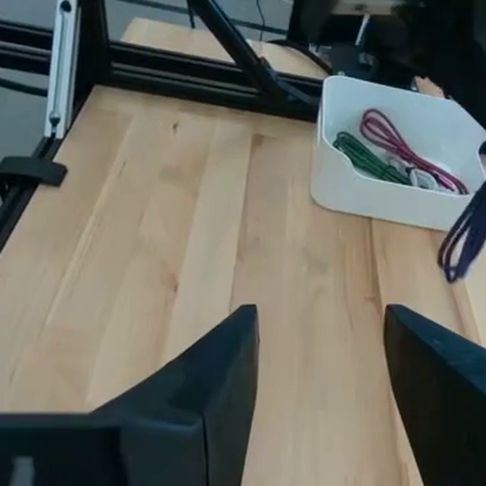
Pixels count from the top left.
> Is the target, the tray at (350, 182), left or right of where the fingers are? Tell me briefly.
Right, judging by the image.
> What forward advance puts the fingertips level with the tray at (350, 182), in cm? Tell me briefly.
Around 33.3 cm forward.
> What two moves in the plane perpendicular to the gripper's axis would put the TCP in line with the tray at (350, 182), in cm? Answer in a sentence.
It's 5.1 cm right and 3.8 cm down in the gripper's frame.
